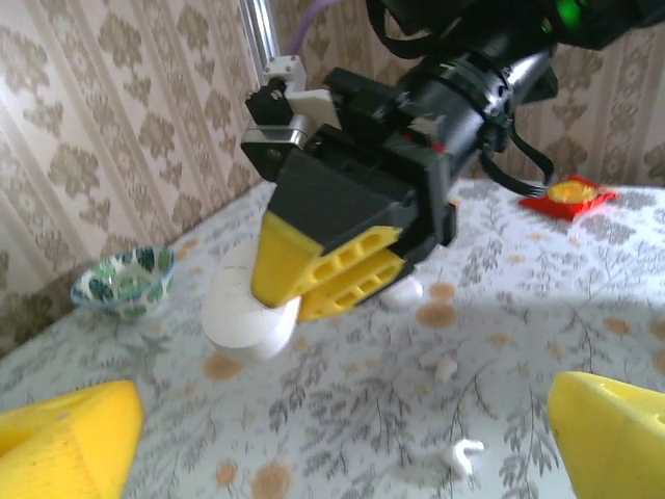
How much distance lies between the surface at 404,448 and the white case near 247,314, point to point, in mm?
199 millimetres
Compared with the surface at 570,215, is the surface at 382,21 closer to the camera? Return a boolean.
true
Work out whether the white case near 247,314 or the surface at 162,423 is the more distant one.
the surface at 162,423
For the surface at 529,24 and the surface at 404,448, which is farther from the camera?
the surface at 404,448
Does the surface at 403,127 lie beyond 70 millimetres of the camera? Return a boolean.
true
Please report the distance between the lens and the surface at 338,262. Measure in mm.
173 millimetres
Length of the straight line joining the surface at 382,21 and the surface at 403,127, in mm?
84 millimetres
